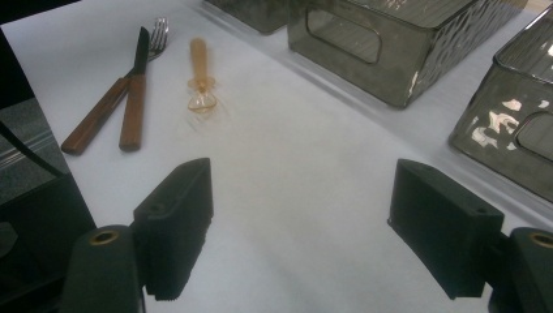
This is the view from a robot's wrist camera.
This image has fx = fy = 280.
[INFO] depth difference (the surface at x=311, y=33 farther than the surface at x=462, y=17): 64 millimetres
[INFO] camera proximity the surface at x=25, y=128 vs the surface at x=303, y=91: the surface at x=303, y=91
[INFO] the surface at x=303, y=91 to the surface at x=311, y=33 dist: 58 millimetres
